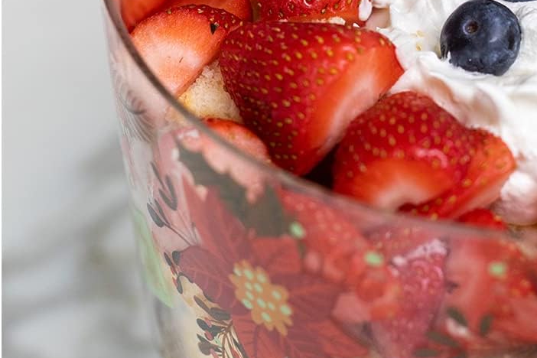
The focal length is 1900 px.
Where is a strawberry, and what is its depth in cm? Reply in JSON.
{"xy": [304, 83], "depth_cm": 42.7}
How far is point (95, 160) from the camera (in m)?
0.60
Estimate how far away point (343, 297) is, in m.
0.39
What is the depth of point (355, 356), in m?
0.40
